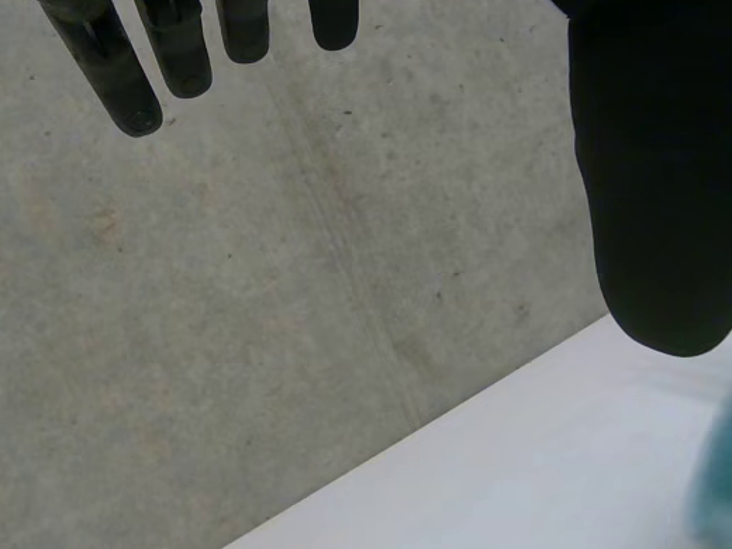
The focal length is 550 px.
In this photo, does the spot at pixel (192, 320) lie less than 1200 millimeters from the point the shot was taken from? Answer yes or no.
yes
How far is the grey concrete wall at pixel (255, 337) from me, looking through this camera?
roughly 680 millimeters
